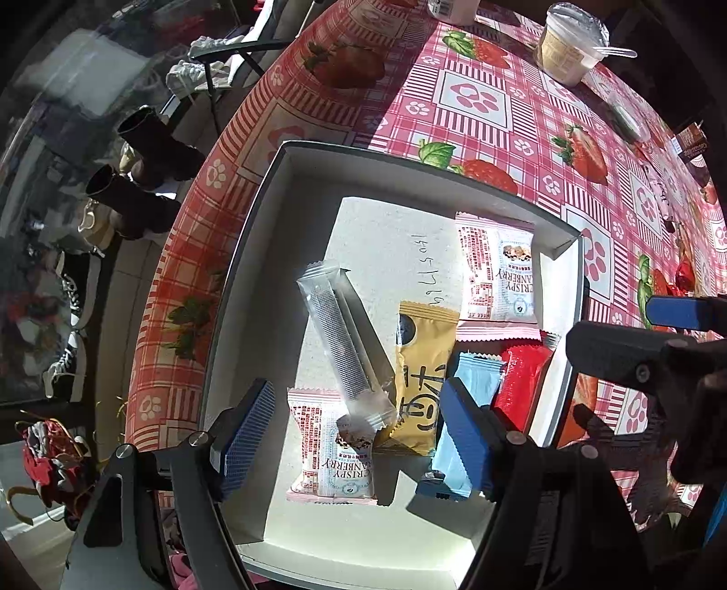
1. What's the depth of the yellow packet located at (x=423, y=376) in this frame?
About 14.9 cm.
2. Estimate the distance between the camera and the surface at (x=172, y=385).
About 14.5 cm.
3. Between the box located at (x=272, y=190) and the yellow packet located at (x=423, y=376), how far is it?
About 14.0 cm.
4. Find the depth of the pink cranberry packet located at (x=334, y=449).
About 14.0 cm.
5. Depth estimate for the blue packet located at (x=475, y=381), please.
About 15.2 cm.
6. Estimate the real-world distance between the blue packet located at (x=475, y=381) and the red packet located at (x=518, y=381).
About 2.9 cm.
7. For this image, determine the depth of the surface at (x=497, y=371).
About 15.3 cm.
